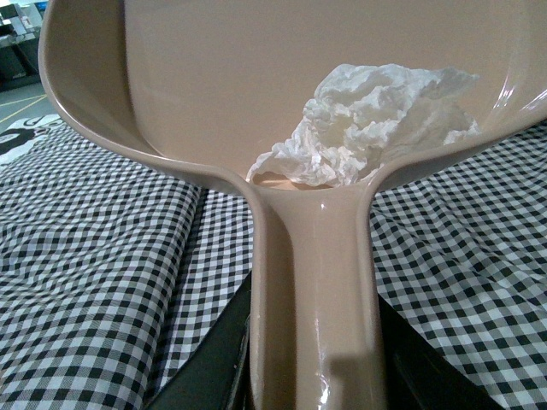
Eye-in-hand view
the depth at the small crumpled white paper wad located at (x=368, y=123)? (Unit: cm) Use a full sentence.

The distance between the lens and the small crumpled white paper wad located at (x=368, y=123) is 13.1 centimeters.

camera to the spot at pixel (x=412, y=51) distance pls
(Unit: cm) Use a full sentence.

Along the camera's viewing axis, the spot at pixel (x=412, y=51) is 15.9 centimeters out.

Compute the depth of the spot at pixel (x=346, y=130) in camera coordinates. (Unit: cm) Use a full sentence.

The camera depth at the spot at pixel (x=346, y=130) is 13.4 centimeters.

